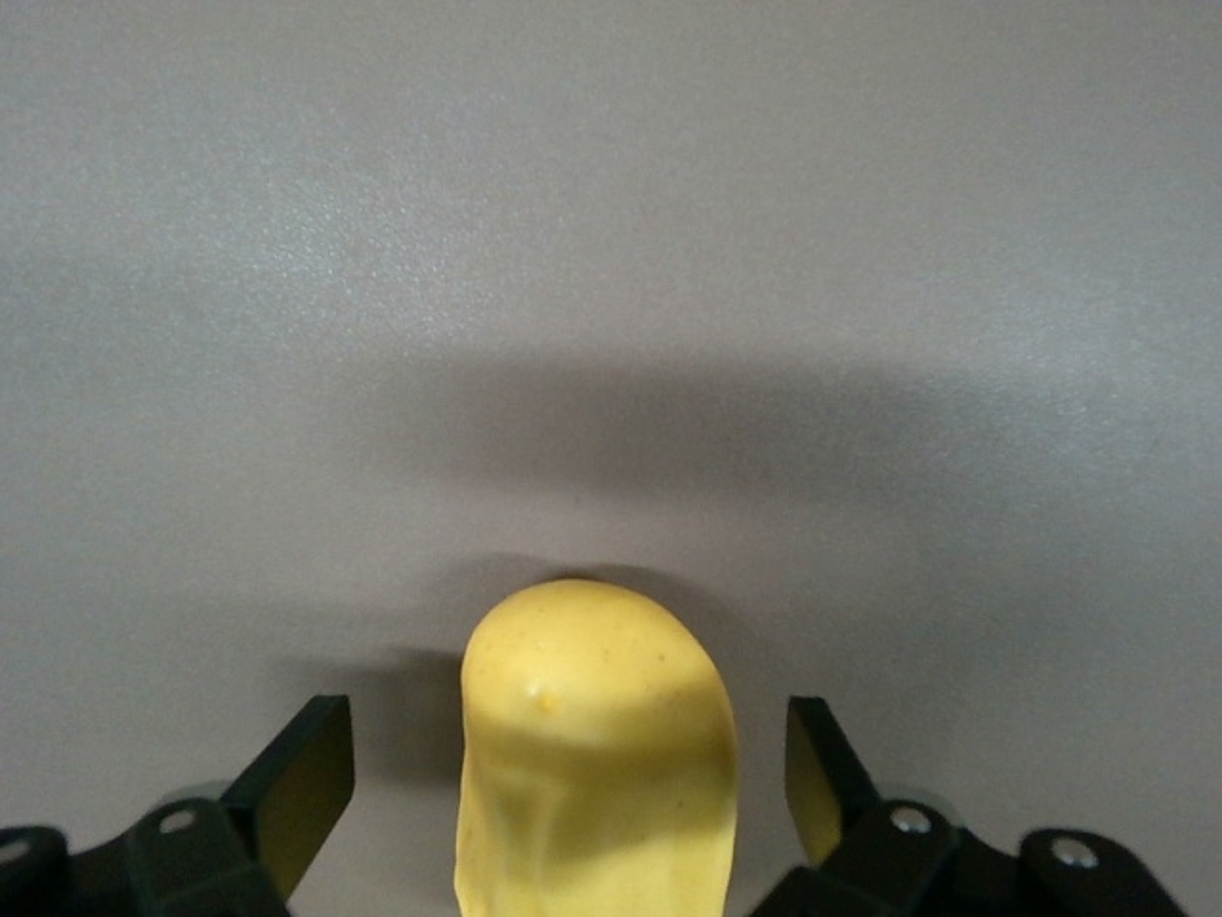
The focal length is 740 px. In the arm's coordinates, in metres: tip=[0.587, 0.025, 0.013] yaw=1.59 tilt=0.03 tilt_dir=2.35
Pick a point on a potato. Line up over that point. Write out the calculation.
Potato: at (596, 753)
Spot straight below the gripper: (570, 746)
Error right in the picture: about 0.006 m
Error up in the picture: about 0.015 m
Picture right, in the arm's axes = (cos(yaw), sin(yaw)) = (cos(1.59), sin(1.59)) = (-0.019, 1.000)
Picture up, in the arm's axes = (-sin(yaw), cos(yaw)) = (-1.000, -0.019)
Move = error right * picture right + error up * picture up = 0.006 * (-0.019, 1.000) + 0.015 * (-1.000, -0.019) = (-0.015, 0.006) m
New position = tip + move = (0.587, 0.025) + (-0.015, 0.006) = (0.572, 0.031) m
Length of the move = sqrt((-0.015)^2 + 0.006^2) = 0.016 m
Lined up before moving (within 0.02 m)? 0.016 < 0.02, so yes
